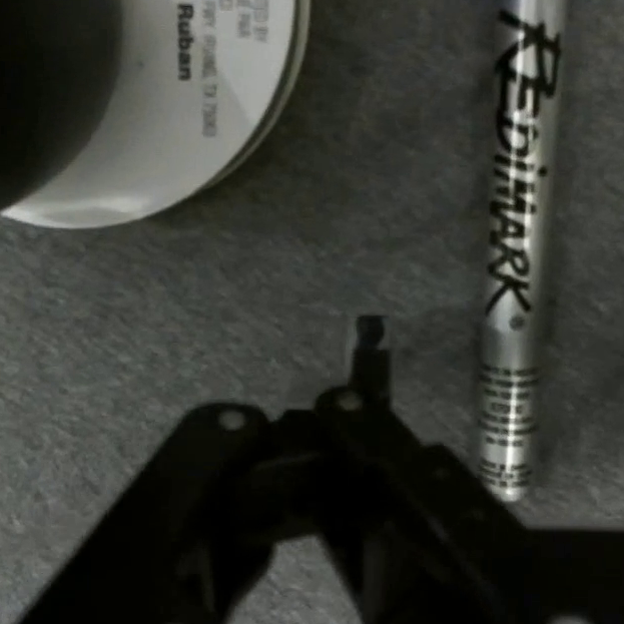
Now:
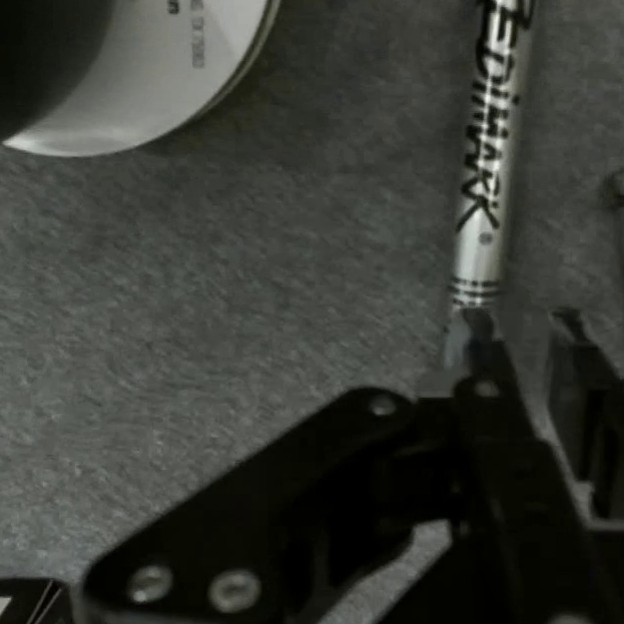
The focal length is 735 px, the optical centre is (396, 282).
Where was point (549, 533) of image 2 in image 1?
on the gripper
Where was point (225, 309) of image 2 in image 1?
[236, 392]
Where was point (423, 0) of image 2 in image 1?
[457, 64]
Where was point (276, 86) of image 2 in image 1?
[297, 154]
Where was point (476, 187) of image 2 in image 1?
[503, 267]
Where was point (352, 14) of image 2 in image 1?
[379, 79]
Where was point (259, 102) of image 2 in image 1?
[278, 171]
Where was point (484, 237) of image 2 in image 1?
[515, 321]
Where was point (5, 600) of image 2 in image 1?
out of view
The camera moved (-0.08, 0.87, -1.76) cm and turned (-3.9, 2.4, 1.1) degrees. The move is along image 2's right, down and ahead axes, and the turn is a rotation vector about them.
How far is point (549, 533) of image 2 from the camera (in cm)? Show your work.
Match in image 1: it moves with the camera, so can't triangulate
Estimated depth ~ 8.5 cm
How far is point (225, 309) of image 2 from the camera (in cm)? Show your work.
Match in image 1: (236, 392)
Lens distortion: small
Without the rotation = (236, 392) rotated by (3.9, -2.4, -1.1) degrees = (207, 345)
Shift in y = 345 - 309 = 36 px
Pixels from centre = 345 - 282 = 63 px
Depth = (focal length * move down - pixels from centre * move ahead) / shift = (735 * 0.87 - 63 * (-1.76)) / 36 = (639.45 - (-110.88)) / 36 = 750.33 / 36 = 20.8 cm
